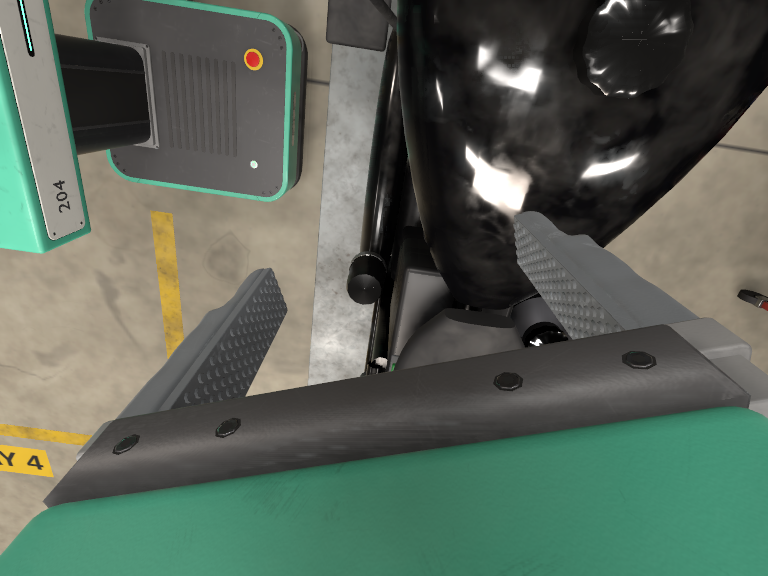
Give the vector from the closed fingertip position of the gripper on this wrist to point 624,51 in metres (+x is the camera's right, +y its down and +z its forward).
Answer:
(0.159, -0.151, 0.088)

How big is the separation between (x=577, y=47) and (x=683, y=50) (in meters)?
0.069

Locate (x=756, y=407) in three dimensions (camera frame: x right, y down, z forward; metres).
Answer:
(0.061, 0.020, 0.066)

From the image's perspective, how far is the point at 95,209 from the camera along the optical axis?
1.466 meters

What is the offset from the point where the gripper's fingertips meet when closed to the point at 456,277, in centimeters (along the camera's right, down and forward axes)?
(8.6, -0.3, 31.3)

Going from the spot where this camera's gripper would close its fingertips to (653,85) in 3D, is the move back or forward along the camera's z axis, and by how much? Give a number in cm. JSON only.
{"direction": "forward", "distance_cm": 9.9}

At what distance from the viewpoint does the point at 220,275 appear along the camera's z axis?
5.132 feet

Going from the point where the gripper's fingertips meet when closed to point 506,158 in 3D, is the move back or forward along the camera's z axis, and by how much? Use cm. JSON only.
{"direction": "forward", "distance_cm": 17.4}

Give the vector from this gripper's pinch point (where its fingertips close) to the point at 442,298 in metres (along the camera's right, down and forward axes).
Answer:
(0.089, 0.027, 0.454)

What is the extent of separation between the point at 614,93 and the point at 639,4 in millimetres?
52

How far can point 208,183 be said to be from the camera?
1155mm

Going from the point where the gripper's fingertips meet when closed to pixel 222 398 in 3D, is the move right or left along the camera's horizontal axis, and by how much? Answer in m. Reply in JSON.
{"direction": "left", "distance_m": 0.055}

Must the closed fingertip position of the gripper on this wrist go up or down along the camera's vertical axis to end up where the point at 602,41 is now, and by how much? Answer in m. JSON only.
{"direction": "up", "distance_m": 0.157}

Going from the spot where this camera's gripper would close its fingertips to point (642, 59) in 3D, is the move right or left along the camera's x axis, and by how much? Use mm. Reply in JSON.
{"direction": "right", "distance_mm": 173}

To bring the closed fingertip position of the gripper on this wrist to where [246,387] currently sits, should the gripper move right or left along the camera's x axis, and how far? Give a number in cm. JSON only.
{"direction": "left", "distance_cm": 5.3}

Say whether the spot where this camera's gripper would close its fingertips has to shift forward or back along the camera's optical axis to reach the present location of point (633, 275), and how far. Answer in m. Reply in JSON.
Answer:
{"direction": "back", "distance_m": 0.078}

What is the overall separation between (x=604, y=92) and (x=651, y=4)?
2.13 inches

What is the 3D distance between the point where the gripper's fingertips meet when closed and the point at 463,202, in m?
0.245

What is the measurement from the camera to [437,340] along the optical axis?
22.26 inches

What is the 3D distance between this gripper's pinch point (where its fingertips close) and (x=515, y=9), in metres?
0.238
